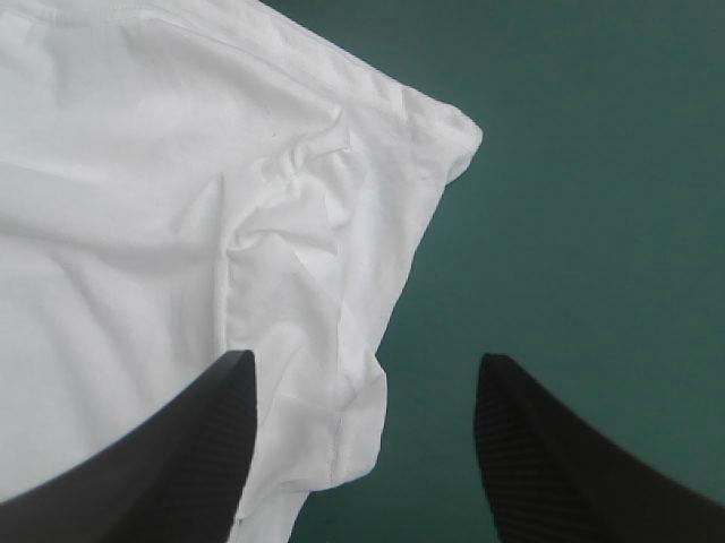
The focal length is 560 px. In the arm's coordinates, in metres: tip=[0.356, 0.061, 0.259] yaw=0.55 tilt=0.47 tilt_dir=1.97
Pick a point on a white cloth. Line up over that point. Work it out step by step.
White cloth: at (222, 186)
Going straight down, the gripper lands at: (338, 341)
Error right in the picture: about -0.060 m
Error up in the picture: about 0.076 m
Picture right, in the arm's axes = (cos(yaw), sin(yaw)) = (cos(0.55), sin(0.55)) = (0.853, 0.523)
Picture up, in the arm's axes = (-sin(yaw), cos(yaw)) = (-0.523, 0.853)
Move = error right * picture right + error up * picture up = -0.060 * (0.853, 0.523) + 0.076 * (-0.523, 0.853) = (-0.091, 0.033) m
Goal = tip + move = (0.356, 0.061) + (-0.091, 0.033) = (0.265, 0.094) m
Length of the move = sqrt((-0.091)^2 + 0.033^2) = 0.097 m
Lined up before moving (within 0.02 m)? 0.097 >= 0.02, so no
